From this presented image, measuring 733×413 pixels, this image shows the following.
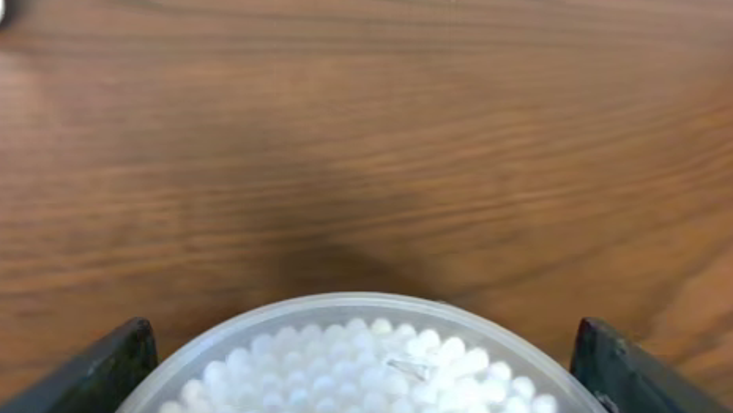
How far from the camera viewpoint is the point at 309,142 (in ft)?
0.757

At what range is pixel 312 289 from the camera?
0.614ft

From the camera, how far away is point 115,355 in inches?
3.50

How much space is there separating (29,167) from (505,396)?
0.197 meters

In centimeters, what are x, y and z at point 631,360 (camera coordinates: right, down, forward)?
(4.3, 2.5, 8.4)

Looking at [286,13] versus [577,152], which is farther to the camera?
[286,13]

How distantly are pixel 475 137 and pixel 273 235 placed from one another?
0.377 feet

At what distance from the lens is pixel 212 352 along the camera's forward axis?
0.270ft

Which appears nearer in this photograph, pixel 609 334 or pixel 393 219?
pixel 609 334

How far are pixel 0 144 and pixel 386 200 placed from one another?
15.7 centimetres

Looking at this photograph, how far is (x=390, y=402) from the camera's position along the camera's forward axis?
0.255ft

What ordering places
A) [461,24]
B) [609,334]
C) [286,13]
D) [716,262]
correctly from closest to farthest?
1. [609,334]
2. [716,262]
3. [286,13]
4. [461,24]

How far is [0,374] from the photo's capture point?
15.1 cm

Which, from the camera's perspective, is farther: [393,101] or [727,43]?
[727,43]

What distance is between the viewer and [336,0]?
0.306m

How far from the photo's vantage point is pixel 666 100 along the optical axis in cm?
30.5

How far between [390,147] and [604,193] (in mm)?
105

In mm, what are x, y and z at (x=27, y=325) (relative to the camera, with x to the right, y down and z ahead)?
(-107, 38, 161)

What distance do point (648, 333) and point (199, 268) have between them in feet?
0.569

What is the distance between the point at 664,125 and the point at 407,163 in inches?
6.39

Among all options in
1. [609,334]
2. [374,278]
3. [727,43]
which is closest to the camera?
[609,334]

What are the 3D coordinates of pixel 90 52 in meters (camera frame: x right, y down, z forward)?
(-0.133, -0.074, 0.241)

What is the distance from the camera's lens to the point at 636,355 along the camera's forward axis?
3.32 inches
